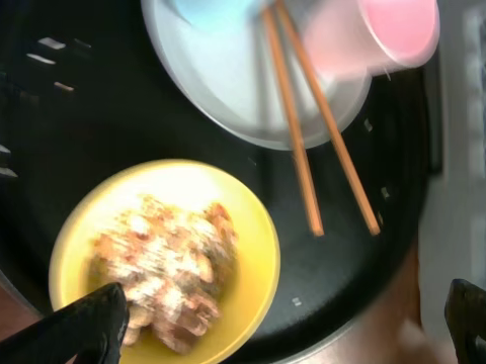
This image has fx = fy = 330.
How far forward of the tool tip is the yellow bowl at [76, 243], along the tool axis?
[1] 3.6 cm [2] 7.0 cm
2
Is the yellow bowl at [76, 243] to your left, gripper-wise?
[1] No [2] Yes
2
